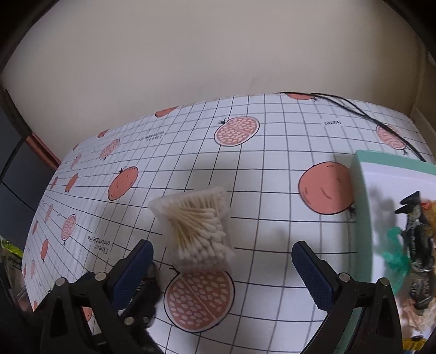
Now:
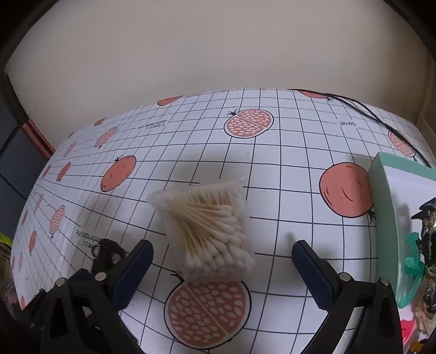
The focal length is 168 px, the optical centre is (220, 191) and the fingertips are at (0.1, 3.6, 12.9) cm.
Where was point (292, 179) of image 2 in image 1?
[273, 182]
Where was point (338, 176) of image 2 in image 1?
[318, 176]
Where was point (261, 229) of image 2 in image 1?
[244, 227]
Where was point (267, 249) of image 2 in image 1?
[248, 245]
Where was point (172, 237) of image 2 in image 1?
[167, 236]
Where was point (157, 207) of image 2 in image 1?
[156, 212]
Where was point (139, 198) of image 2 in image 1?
[142, 205]
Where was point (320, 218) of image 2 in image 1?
[297, 216]
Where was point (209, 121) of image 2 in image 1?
[201, 131]
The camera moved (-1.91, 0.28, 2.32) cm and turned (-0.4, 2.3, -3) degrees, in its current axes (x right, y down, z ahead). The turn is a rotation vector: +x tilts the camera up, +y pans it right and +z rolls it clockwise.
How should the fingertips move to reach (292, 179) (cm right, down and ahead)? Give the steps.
Match in image 1: (273, 182)
Lens distortion: too large to triangulate
Estimated depth ≈ 14.6 cm
Right of the camera ≈ 6.7 cm
Down from the camera ≈ -1.1 cm
Offset = (right, down, depth) - fingertips = (6.7, -1.1, 14.6) - (0.1, 3.6, 12.9) = (6.6, -4.7, 1.7) cm
If I closed now, would that point be between the fingertips? no
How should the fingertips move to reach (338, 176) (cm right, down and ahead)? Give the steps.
Match in image 1: (318, 176)
Lens distortion: too large to triangulate
Estimated depth ≈ 13.6 cm
Right of the camera ≈ 11.6 cm
Down from the camera ≈ -1.5 cm
Offset = (right, down, depth) - fingertips = (11.6, -1.5, 13.6) - (0.1, 3.6, 12.9) = (11.5, -5.1, 0.7) cm
If I closed now, would that point be between the fingertips? no
